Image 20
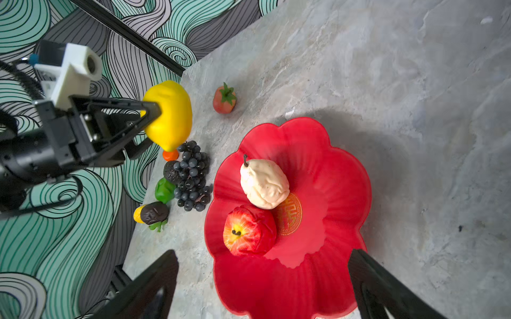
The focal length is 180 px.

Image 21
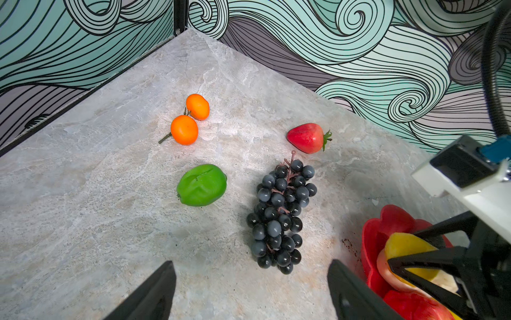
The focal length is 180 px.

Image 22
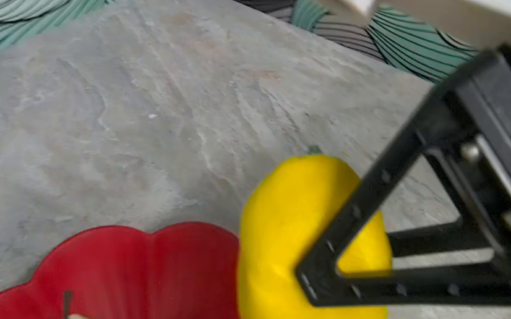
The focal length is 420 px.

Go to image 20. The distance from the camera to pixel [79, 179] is 0.549 m.
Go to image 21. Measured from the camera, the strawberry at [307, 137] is 0.355 m away.
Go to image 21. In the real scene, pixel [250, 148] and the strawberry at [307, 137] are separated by 0.116 m, point to point.
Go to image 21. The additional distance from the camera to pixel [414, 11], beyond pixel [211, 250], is 0.179 m.
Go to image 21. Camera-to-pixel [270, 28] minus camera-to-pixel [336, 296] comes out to 0.409 m.
